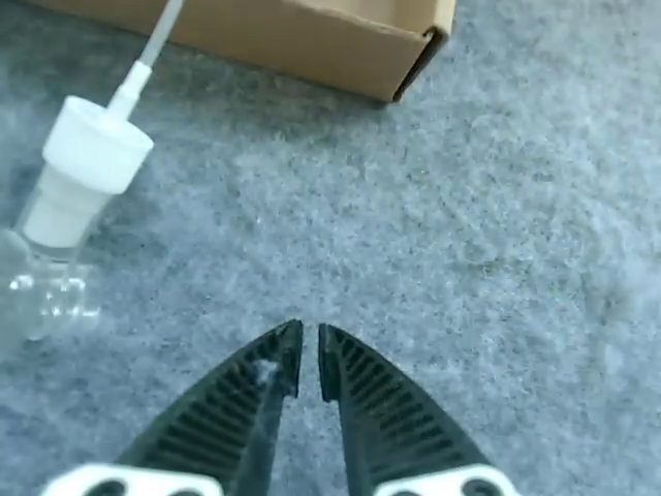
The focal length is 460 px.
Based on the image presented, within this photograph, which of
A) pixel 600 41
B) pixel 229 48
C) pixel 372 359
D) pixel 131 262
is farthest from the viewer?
pixel 600 41

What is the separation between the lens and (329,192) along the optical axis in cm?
15.3

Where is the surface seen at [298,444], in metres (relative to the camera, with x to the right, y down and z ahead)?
(-0.013, 0.057, 0.135)

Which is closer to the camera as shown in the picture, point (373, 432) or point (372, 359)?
point (373, 432)

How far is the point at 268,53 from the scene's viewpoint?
0.159 meters

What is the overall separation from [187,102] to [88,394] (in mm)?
91

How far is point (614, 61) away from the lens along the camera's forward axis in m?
0.200

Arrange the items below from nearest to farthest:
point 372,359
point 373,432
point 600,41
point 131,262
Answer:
point 373,432, point 372,359, point 131,262, point 600,41

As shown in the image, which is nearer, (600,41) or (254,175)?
(254,175)

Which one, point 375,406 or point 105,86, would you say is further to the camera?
point 105,86

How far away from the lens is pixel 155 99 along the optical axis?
14.7 centimetres

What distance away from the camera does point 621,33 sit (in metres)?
0.206

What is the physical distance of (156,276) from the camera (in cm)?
13.5

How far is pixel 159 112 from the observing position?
0.480 ft

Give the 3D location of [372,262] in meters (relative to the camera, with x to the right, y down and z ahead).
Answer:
(0.010, 0.005, 0.152)

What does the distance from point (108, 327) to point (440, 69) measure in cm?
14.3

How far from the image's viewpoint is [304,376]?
139mm

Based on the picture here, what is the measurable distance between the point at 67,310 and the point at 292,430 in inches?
2.78

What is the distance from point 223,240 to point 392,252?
5.5 cm

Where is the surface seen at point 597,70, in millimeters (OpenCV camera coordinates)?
(107, -75, 196)

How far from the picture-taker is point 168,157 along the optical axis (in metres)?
0.144

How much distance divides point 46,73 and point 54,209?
4.6 centimetres

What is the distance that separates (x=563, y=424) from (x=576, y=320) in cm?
3.6
